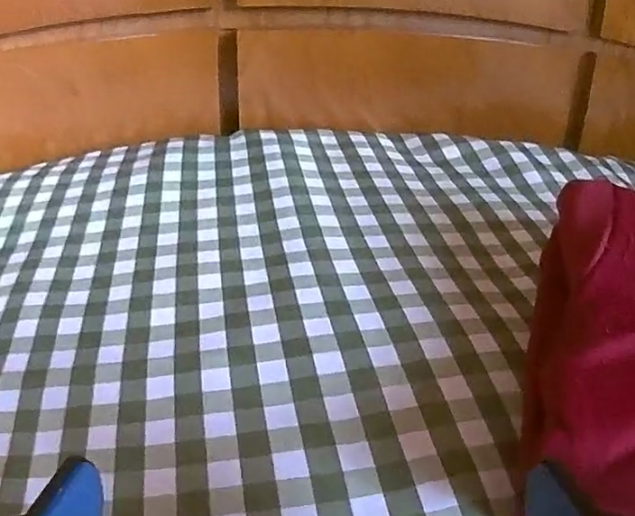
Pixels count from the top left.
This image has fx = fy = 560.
The spot at pixel (363, 490) appears at a camera distance of twenty-two centimetres.
Measured from the camera, the checked bed located at (134, 343) is thirty centimetres away.
In this photo, of the spot at pixel (18, 25) and the spot at pixel (454, 131), the more distant one is the spot at pixel (454, 131).
The checked bed located at (134, 343) and the spot at pixel (363, 490) are fifteen centimetres apart.
The spot at pixel (486, 329) lies at roughly thirty centimetres from the camera.
The spot at pixel (544, 80) lies at roughly fifty-six centimetres from the camera.
The 3D distance between the spot at pixel (18, 25) and the spot at pixel (454, 131) comes to forty-six centimetres.
